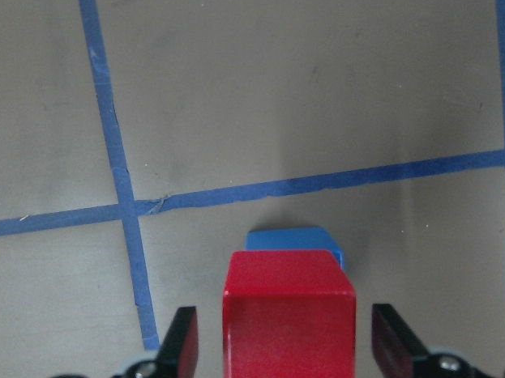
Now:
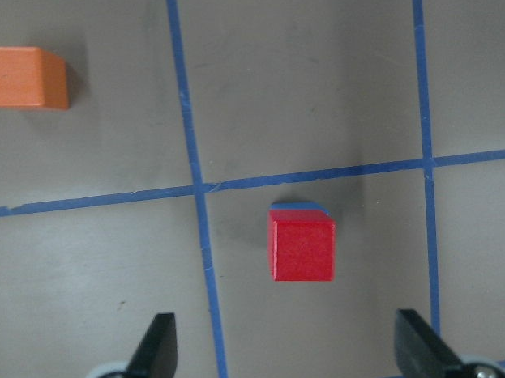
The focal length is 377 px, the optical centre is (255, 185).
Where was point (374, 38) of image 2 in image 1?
out of view
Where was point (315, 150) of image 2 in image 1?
[320, 141]
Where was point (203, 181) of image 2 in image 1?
[135, 197]
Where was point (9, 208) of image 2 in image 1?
out of view
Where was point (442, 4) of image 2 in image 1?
out of view
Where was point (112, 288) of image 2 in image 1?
[2, 367]
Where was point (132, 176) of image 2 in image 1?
[20, 192]
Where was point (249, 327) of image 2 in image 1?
out of view
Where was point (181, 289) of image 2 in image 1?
[109, 369]
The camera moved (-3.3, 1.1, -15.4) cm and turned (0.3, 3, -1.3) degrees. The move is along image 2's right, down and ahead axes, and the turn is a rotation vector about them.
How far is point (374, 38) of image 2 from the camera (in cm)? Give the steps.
Match in image 1: out of view, so can't triangulate
Depth by eye ≈ 37.1 cm
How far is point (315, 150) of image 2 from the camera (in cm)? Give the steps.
Match in image 1: (320, 141)
Lens distortion: small
Corrected for the turn = (320, 141) rotated by (-0.3, -3, 1.3) degrees = (301, 145)
Disparity in x = 301 − 315 = -14 px
Pixels from centre = 301 − 255 = 46 px
Depth = (focal length × move right − pixels from centre × move ahead) / disparity = (377 × (-3.3) − 46 × (-15.4)) / (-14) = (-1244.1 − (-708.4)) / (-14) = -535.7 / (-14) = 38.3 cm
